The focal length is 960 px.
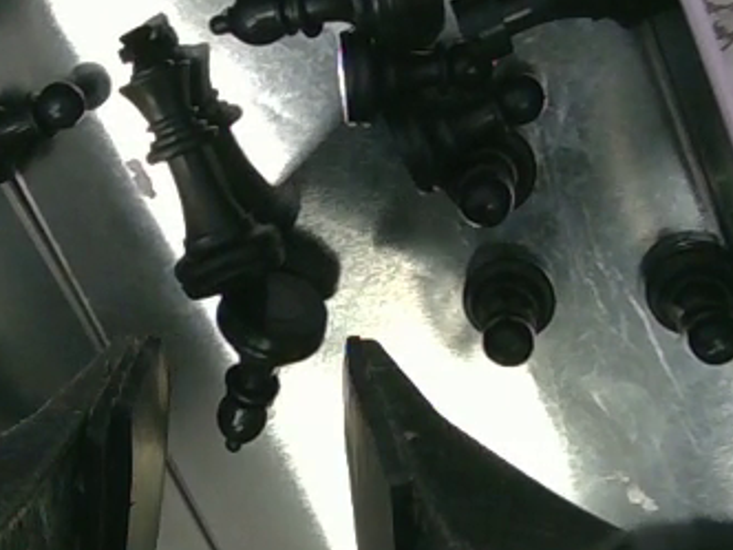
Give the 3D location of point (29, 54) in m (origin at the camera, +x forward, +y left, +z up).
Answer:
(0.167, 0.061, 0.040)

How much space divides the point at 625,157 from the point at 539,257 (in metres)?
0.022

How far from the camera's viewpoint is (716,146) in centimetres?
15.2

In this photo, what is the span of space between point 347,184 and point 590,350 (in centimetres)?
5.2

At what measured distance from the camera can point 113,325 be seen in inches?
7.29

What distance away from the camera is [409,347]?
0.180 meters

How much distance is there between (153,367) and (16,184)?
62 millimetres

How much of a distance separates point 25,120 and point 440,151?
7.2cm

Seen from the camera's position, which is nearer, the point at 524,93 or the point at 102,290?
the point at 524,93

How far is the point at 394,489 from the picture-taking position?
0.088 metres

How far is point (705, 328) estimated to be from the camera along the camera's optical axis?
0.148 m

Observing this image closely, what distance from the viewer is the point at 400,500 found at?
8.6cm

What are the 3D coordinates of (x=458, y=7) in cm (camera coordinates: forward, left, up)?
(14.2, -1.3, 3.9)

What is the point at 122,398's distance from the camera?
0.114m

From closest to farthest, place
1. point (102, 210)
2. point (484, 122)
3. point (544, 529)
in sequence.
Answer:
point (544, 529) < point (484, 122) < point (102, 210)

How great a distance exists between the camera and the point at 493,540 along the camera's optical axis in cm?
7.5

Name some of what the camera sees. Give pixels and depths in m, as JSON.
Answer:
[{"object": "small black pawn", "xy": [239, 411], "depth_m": 0.179}, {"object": "silver tin", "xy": [670, 453], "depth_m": 0.181}]
